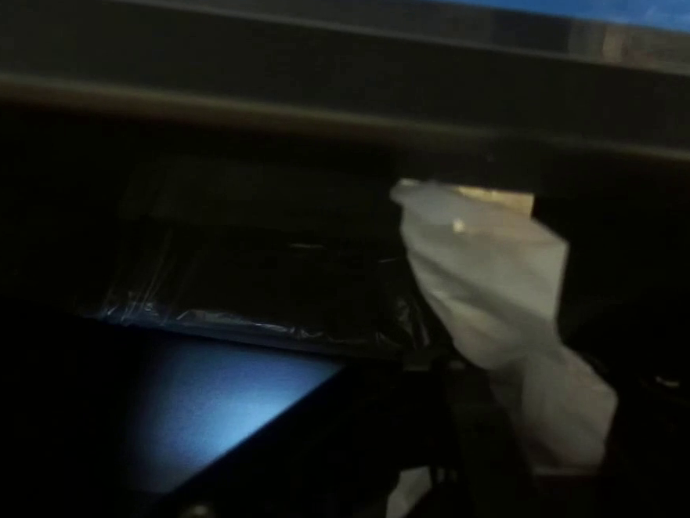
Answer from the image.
the spot at pixel x=631, y=91 observed depth:
9 cm
the spot at pixel x=652, y=176 / the spot at pixel x=672, y=114 distance:
1 cm
the spot at pixel x=178, y=264 camera depth:
49 cm
